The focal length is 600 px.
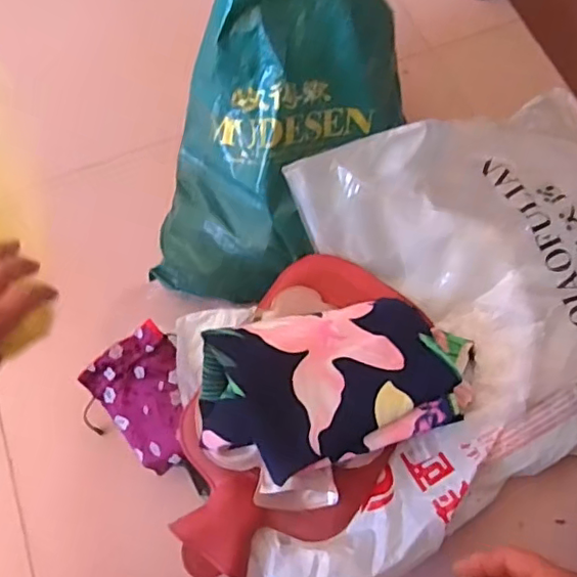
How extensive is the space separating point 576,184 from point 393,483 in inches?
12.31

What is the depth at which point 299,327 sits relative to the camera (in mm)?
481

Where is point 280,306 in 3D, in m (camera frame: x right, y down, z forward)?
(-0.007, 0.016, 0.527)

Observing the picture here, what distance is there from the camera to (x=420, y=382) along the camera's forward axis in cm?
48.1

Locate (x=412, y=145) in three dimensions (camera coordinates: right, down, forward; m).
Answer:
(0.109, -0.126, 0.527)

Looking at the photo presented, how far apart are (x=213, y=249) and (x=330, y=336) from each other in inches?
5.90

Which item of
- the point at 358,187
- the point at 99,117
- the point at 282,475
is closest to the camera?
the point at 282,475

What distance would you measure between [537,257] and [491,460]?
0.180 meters

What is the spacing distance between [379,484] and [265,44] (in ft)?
1.233

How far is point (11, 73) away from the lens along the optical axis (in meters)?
1.241

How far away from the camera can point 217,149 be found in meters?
0.540

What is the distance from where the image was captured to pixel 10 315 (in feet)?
1.434

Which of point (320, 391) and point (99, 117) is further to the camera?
point (99, 117)

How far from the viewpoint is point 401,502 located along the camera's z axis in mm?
498

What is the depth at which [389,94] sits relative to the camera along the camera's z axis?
571mm

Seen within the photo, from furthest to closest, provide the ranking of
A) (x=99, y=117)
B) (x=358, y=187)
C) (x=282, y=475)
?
(x=99, y=117), (x=358, y=187), (x=282, y=475)

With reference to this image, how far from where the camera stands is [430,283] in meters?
0.545

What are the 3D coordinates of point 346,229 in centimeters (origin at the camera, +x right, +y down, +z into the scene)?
(5.2, -5.3, 53.6)

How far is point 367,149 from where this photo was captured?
51.5cm

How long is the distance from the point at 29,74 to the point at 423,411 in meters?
1.175

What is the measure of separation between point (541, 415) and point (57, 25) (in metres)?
1.281

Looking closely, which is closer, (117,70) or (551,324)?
(551,324)
